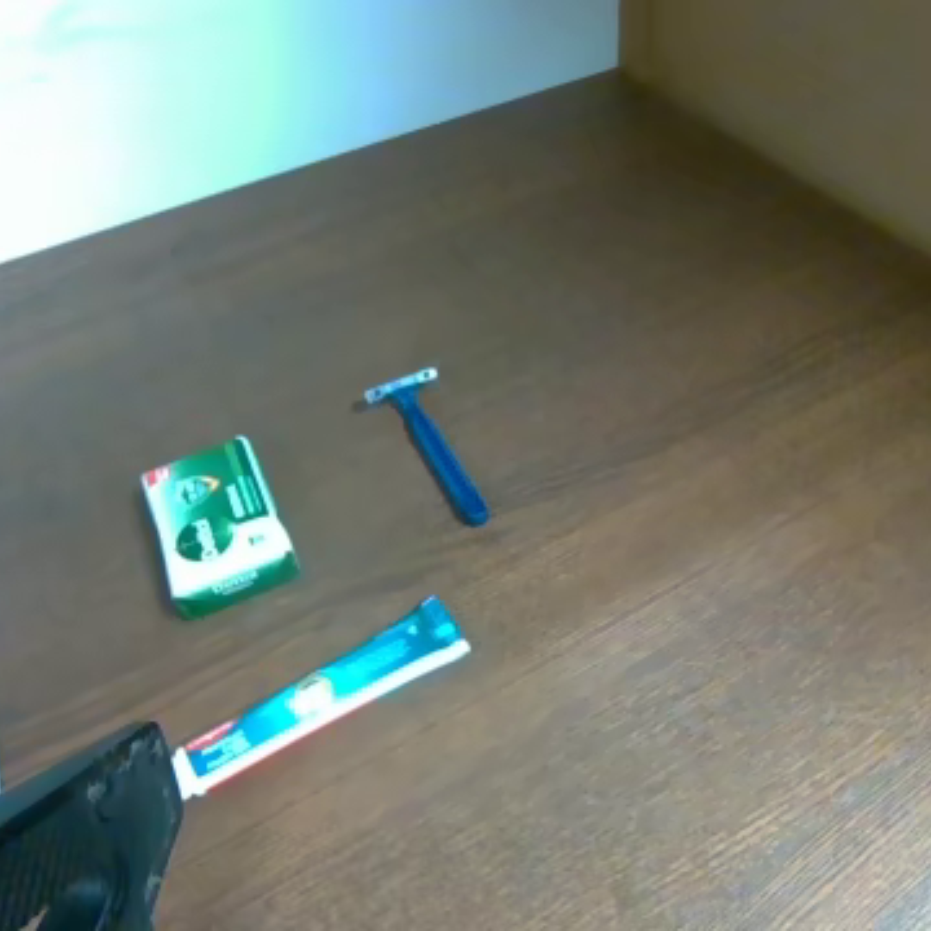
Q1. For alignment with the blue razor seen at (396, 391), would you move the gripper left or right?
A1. left

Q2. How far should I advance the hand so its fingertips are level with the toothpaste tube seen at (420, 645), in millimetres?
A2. 242

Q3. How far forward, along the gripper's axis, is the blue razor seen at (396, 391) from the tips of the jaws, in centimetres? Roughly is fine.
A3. 40

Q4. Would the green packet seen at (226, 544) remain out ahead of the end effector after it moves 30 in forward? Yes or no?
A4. no

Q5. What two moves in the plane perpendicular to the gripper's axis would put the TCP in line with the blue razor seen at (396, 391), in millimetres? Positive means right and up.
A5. -110, -98

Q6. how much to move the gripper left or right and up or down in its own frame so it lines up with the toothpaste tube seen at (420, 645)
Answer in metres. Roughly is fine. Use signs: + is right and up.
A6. -0.07, -0.16

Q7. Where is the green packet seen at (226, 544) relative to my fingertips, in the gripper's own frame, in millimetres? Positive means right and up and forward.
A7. -170, -131, 277

